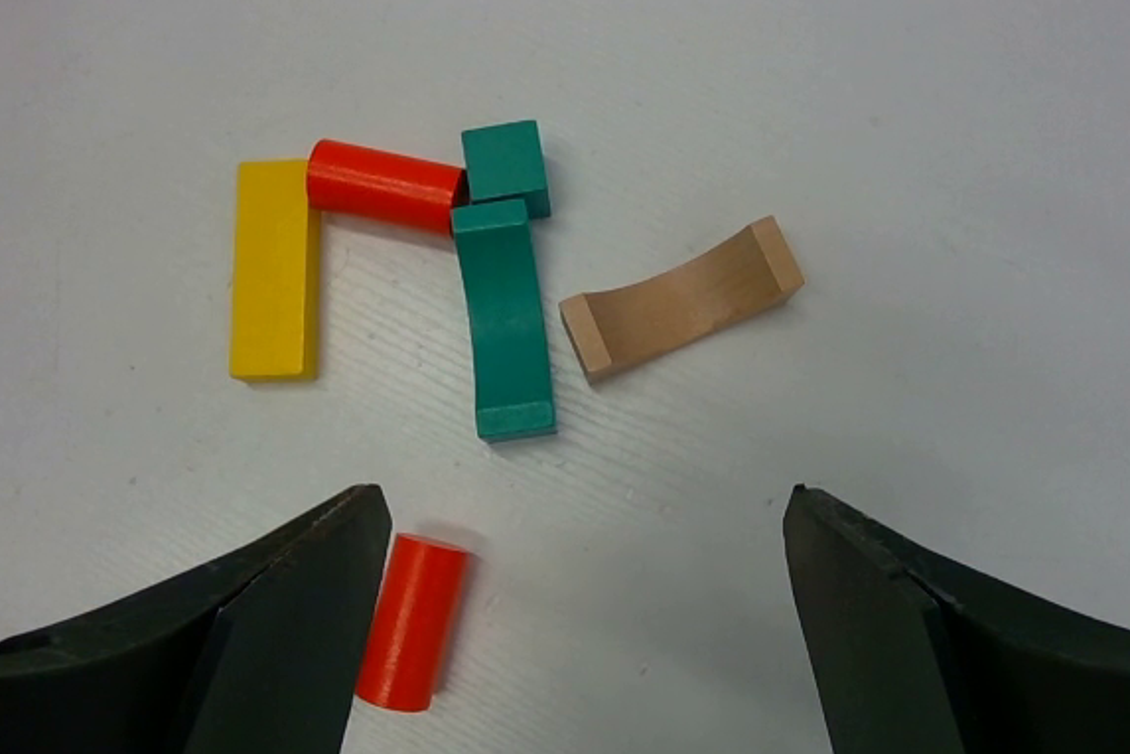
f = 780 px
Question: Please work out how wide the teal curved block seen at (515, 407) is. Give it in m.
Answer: ~0.024 meters

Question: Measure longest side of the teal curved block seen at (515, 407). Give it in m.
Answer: ~0.075 meters

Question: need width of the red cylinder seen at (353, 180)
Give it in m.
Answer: ~0.021 meters

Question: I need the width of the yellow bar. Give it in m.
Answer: ~0.028 meters

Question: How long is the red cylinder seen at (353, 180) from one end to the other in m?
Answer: ~0.051 meters

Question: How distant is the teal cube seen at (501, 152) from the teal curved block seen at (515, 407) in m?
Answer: ~0.083 meters

